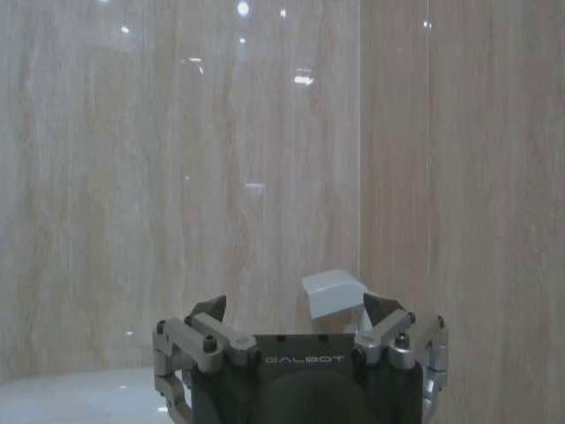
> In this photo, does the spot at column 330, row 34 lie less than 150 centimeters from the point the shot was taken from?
yep
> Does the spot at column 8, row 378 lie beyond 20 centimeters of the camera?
yep
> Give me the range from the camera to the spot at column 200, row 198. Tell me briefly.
Somewhere near 58.0 centimeters.
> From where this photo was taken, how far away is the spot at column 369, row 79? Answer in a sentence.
I'd say 59.3 centimeters.
